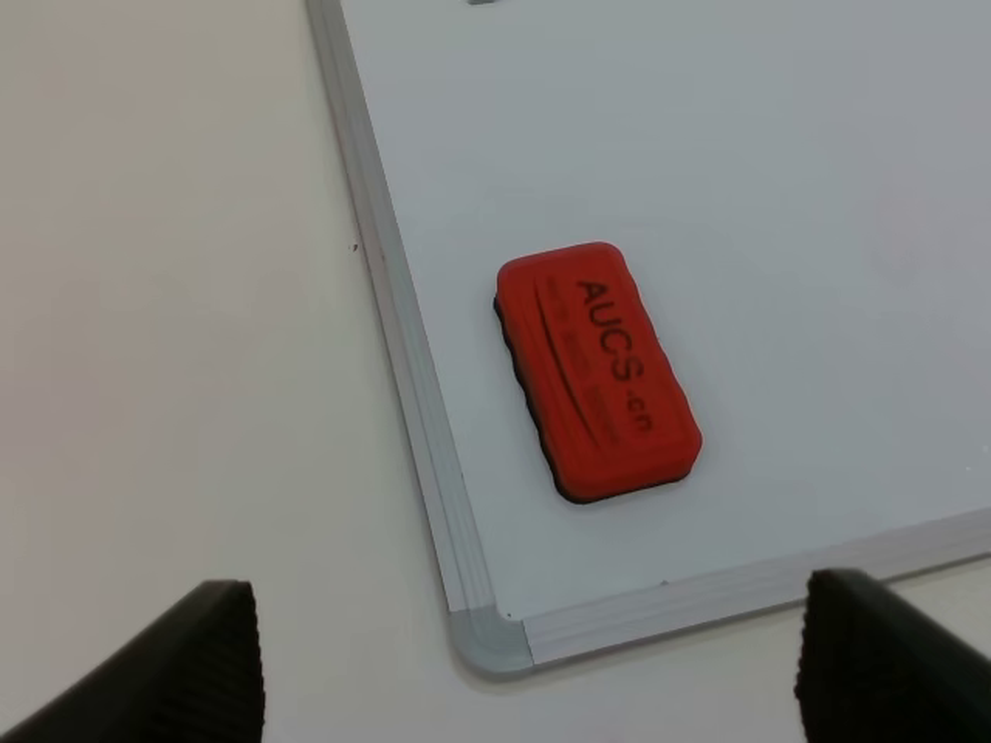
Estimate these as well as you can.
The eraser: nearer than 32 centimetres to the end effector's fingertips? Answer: Yep
